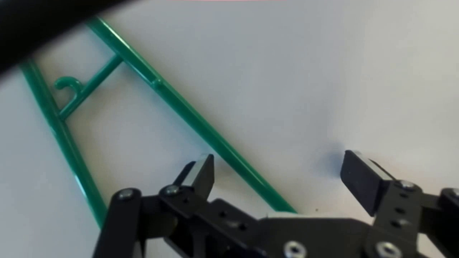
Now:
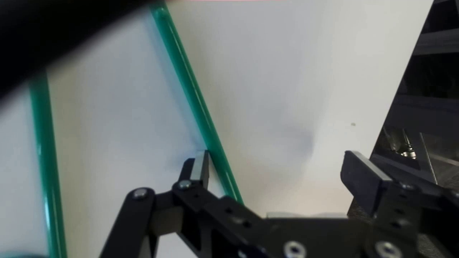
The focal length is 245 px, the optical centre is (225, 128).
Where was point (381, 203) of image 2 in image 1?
on the gripper
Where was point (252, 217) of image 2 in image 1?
on the gripper
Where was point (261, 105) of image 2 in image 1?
out of view
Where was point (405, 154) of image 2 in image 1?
out of view
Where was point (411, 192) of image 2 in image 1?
on the gripper
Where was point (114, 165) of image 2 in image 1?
[343, 106]
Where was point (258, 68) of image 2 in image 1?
out of view
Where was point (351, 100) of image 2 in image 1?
out of view
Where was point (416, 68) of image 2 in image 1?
out of view
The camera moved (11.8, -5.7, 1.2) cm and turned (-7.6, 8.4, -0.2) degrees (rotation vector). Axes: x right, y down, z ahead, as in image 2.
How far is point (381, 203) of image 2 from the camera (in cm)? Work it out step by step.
In image 1: it moves with the camera, so can't triangulate
Depth by eye ≈ 9.4 cm
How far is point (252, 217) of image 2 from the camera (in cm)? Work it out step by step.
In image 1: it moves with the camera, so can't triangulate
Depth by eye ≈ 8.7 cm
